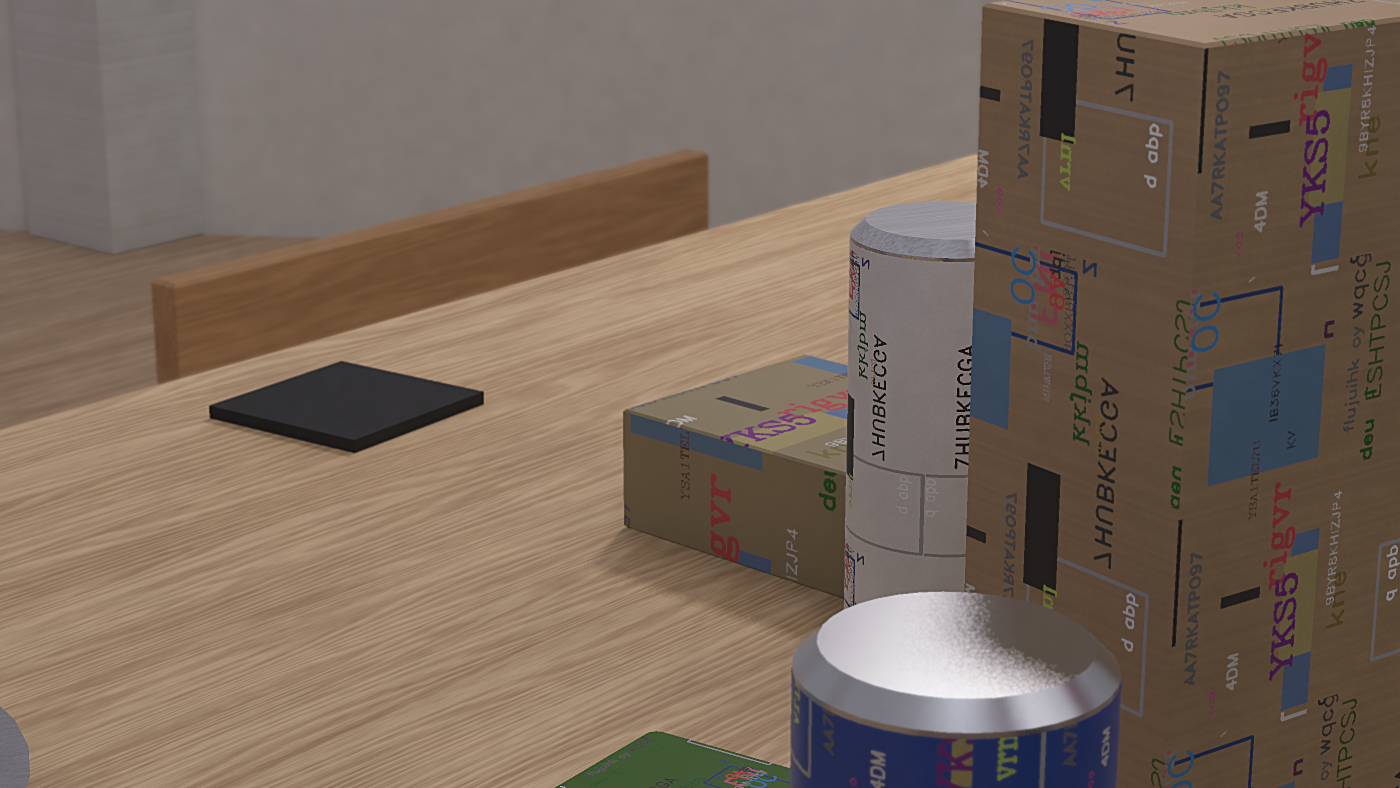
The surface at (1344,487) or the tile at pixel (346,406), farther from camera?
A: the tile at pixel (346,406)
B: the surface at (1344,487)
A: the tile at pixel (346,406)
The surface at (902,236) or the surface at (331,147), farther from camera?
A: the surface at (902,236)
B: the surface at (331,147)
B: the surface at (331,147)
The surface at (976,447) or the surface at (168,713), farther from camera?
A: the surface at (976,447)
B: the surface at (168,713)
B: the surface at (168,713)
The surface at (1340,298) or the surface at (773,290), farther from camera?
A: the surface at (773,290)
B: the surface at (1340,298)
A: the surface at (773,290)
From the tile at pixel (346,406), how far is the surface at (1344,487)?
A: 26.9 cm
B: 13.8 cm
C: 52.4 cm
D: 7.1 cm
C: 52.4 cm
